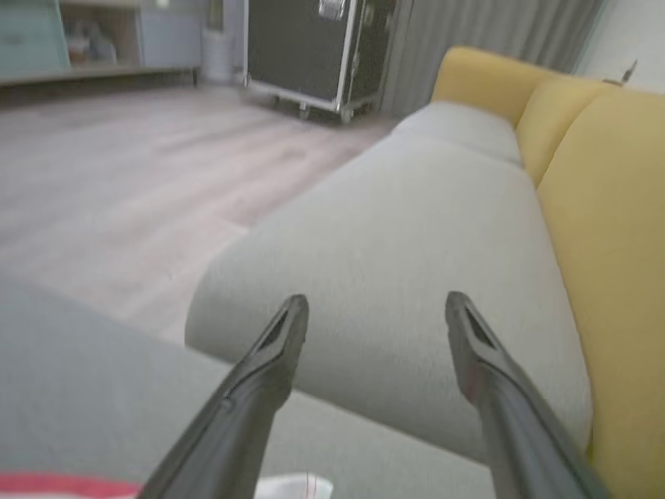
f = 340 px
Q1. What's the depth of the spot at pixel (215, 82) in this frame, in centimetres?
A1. approximately 294.4 centimetres

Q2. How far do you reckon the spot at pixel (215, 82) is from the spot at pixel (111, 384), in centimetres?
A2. approximately 312.0 centimetres

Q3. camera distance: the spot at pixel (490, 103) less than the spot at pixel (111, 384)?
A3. no

